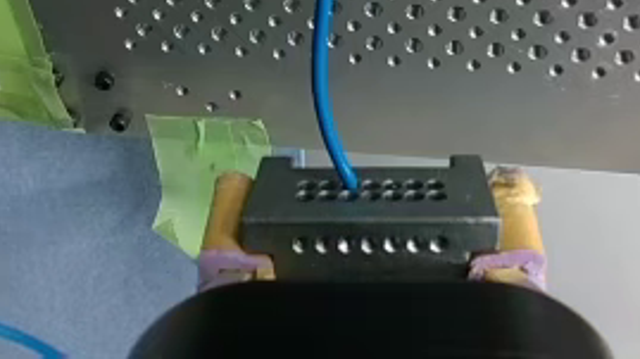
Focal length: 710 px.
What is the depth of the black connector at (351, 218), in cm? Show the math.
Actual span ≈ 3.8 cm
Edges: (243, 220), (498, 216)
Span in pixels = √((498 - 243)² + (220 - 216)²) = 255 px
Distance from the camera = focal length × actual span / span in pixels = 710 × 3.8 / 255 = 10.6 cm
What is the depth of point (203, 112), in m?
0.403
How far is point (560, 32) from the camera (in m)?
0.338
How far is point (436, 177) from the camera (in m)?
0.119
